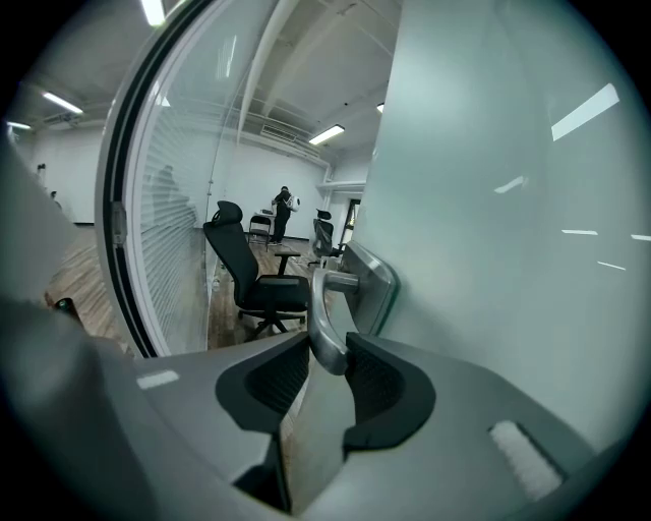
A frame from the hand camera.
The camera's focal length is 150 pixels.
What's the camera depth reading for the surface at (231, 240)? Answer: 41.1 inches
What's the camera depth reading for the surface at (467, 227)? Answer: 3.4 inches
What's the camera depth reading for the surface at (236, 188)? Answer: 133.4 inches
